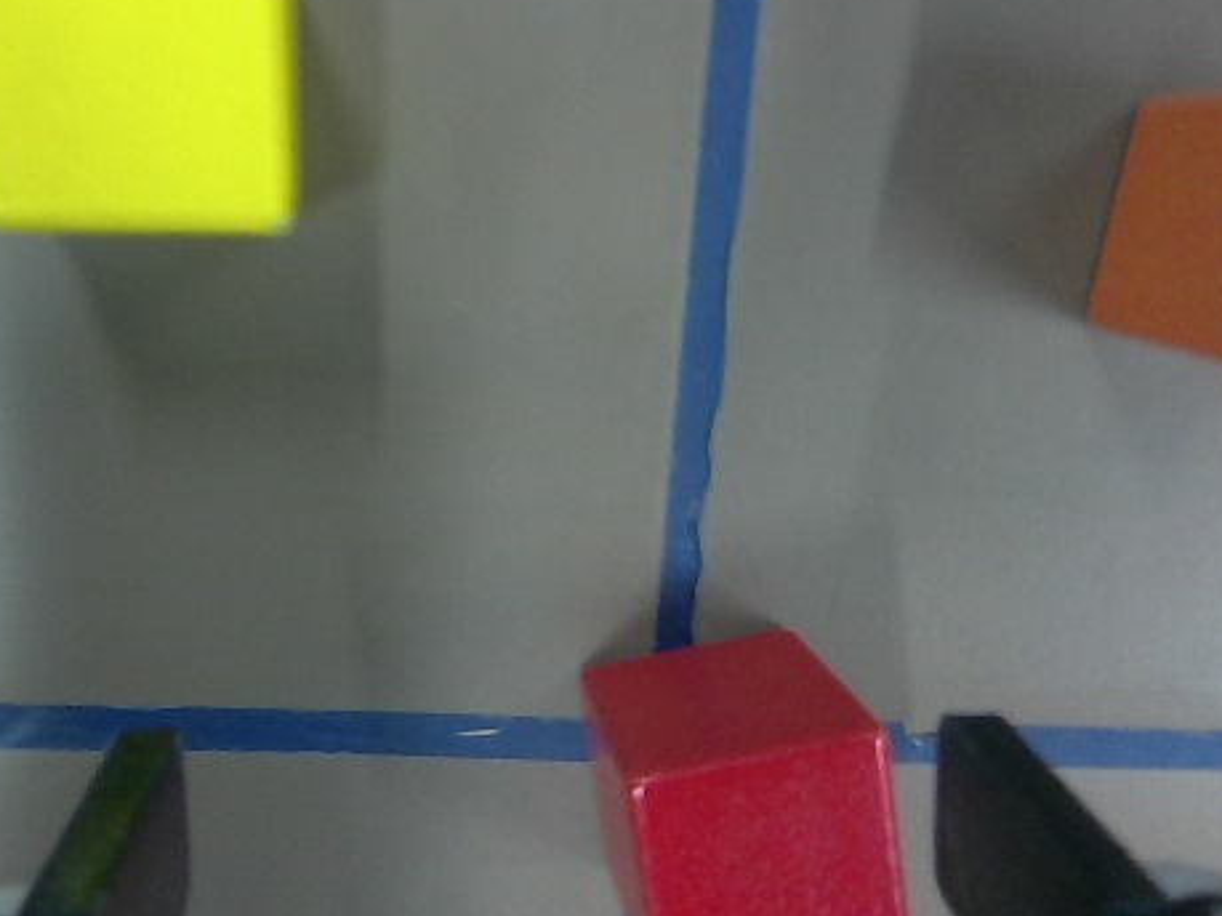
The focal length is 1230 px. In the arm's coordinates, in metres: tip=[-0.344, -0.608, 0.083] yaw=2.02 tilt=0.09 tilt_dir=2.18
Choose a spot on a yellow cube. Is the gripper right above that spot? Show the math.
Yellow cube: at (123, 33)
Spot straight below the gripper: (473, 532)
Offset right in the picture ≈ -0.058 m
Offset up in the picture ≈ 0.098 m
Picture right, in the arm's axes = (cos(yaw), sin(yaw)) = (cos(2.02), sin(2.02)) = (-0.434, 0.901)
Picture up, in the arm's axes = (-sin(yaw), cos(yaw)) = (-0.901, -0.434)
Move = offset right × picture right + offset up × picture up = -0.058 × (-0.434, 0.901) + 0.098 × (-0.901, -0.434) = (-0.063, -0.095) m
New position = tip + move = (-0.344, -0.608) + (-0.063, -0.095) = (-0.407, -0.703) m
Length of the move = √((-0.063)² + (-0.095)²) = 0.114 m
Lined up (within 0.02 m)? 0.114 ≥ 0.02, so no
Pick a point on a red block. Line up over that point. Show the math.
Red block: at (741, 760)
Spot straight below the gripper: (473, 532)
Offset right in the picture ≈ 0.043 m
Offset up in the picture ≈ -0.031 m
Picture right, in the arm's axes = (cos(yaw), sin(yaw)) = (cos(2.02), sin(2.02)) = (-0.434, 0.901)
Picture up, in the arm's axes = (-sin(yaw), cos(yaw)) = (-0.901, -0.434)
Move = offset right × picture right + offset up × picture up = 0.043 × (-0.434, 0.901) + (-0.031) × (-0.901, -0.434) = (0.009, 0.052) m
New position = tip + move = (-0.344, -0.608) + (0.009, 0.052) = (-0.335, -0.556) m
Length of the move = √(0.009² + 0.052²) = 0.053 m
Lined up before the move (within 0.02 m)? 0.053 ≥ 0.02, so no
